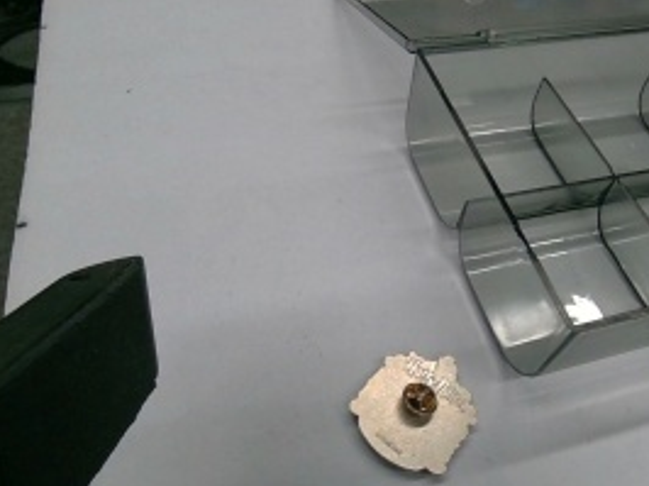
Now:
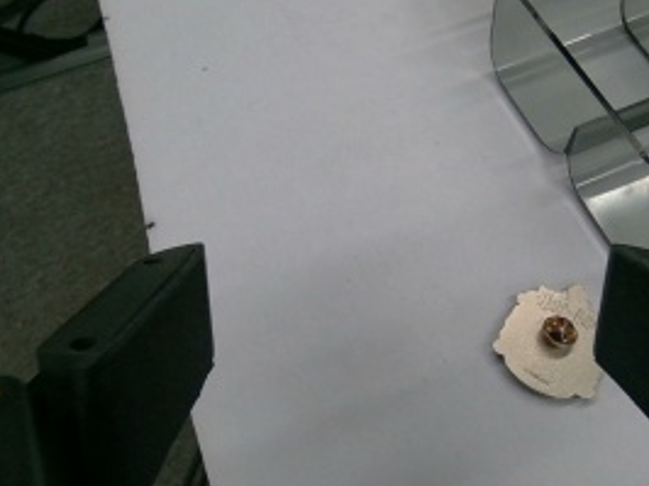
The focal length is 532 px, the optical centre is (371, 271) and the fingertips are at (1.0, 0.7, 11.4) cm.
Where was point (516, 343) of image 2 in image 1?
[373, 405]
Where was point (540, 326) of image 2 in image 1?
[401, 392]
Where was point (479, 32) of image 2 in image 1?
[401, 111]
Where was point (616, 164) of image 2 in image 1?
[502, 247]
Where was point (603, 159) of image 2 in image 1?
[492, 240]
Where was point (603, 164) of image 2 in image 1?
[491, 245]
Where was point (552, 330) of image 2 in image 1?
[412, 397]
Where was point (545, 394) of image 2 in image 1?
[394, 464]
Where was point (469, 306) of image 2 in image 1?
[334, 361]
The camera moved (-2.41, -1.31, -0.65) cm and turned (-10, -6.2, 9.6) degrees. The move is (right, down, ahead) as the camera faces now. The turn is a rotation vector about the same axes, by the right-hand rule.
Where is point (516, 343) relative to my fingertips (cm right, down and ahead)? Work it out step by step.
Match in image 1: (373, 405)
Lens distortion: small
With the camera's turn undone = (373, 405) rotated by (10, 6.2, -9.6) degrees = (444, 304)
Disparity in x = 444 - 516 = -72 px
Pixels from centre = 444 - 371 = 73 px
Depth = (focal length × move right - pixels from centre × move ahead) / disparity = (532 × (-2.41) - 73 × (-0.65)) / (-72) = (-1282.12 - (-47.45)) / (-72) = -1234.67 / (-72) = 17.1 cm
Right of the camera = (x - centre x) × depth / focal length = (516 - 371) × 17.1 / 532 = 4.7 cm
Down from the camera = (y - centre y) × depth / focal length = (343 - 271) × 17.1 / 532 = 2.3 cm
From the fingertips = (right, down, depth) - fingertips = (4.7, 2.3, 17.1) - (1.0, 0.7, 11.4) = (3.7, 1.6, 5.7) cm
Between the fingers? no
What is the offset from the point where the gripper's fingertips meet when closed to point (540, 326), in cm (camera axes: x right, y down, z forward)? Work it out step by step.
Match in image 1: (401, 392)
Lens distortion: small
With the camera's turn undone = (401, 392) rotated by (10, 6.2, -9.6) degrees = (470, 287)
Disparity in x = 470 - 540 = -70 px
Pixels from centre = 470 - 371 = 99 px
Depth = (focal length × move right - pixels from centre × move ahead) / disparity = (532 × (-2.41) - 99 × (-0.65)) / (-70) = (-1282.12 - (-64.35)) / (-70) = -1217.77 / (-70) = 17.4 cm
Right of the camera = (x - centre x) × depth / focal length = (540 - 371) × 17.4 / 532 = 5.5 cm
Down from the camera = (y - centre y) × depth / focal length = (326 - 271) × 17.4 / 532 = 1.8 cm
From the fingertips = (right, down, depth) - fingertips = (5.5, 1.8, 17.4) - (1.0, 0.7, 11.4) = (4.5, 1.1, 6.0) cm
Between the fingers? no
